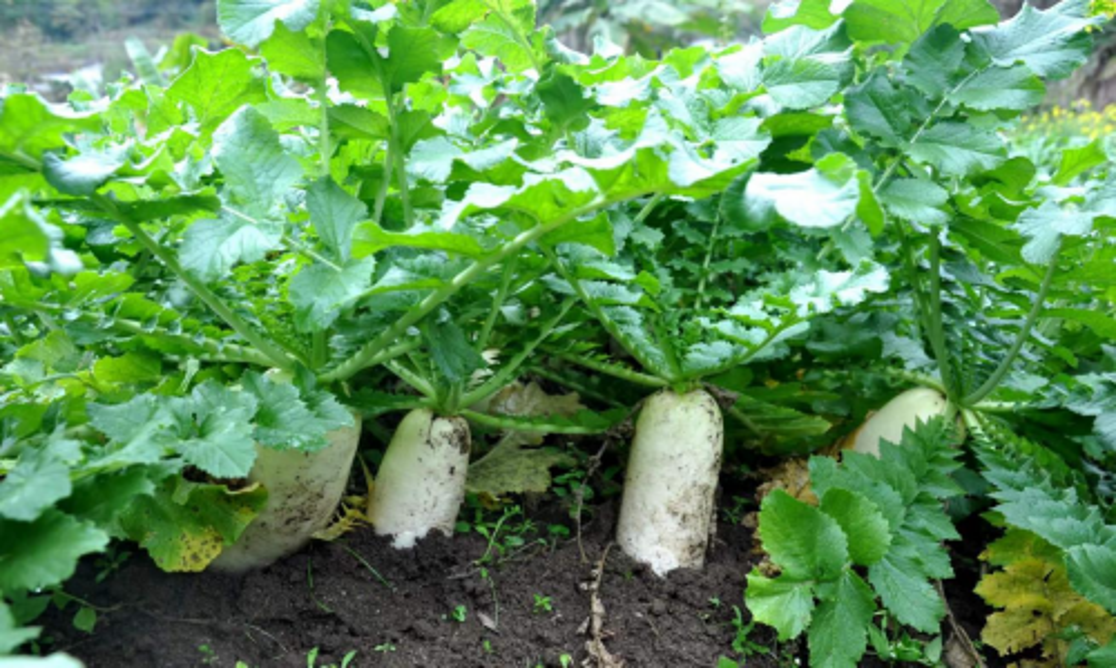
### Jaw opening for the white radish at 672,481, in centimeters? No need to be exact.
roughly 7 cm

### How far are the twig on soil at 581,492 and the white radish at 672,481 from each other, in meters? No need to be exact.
Just about 0.08 m.

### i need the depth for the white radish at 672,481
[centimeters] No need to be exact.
I'd estimate 101 cm.

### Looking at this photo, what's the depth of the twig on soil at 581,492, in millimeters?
Estimated at 1032 mm.

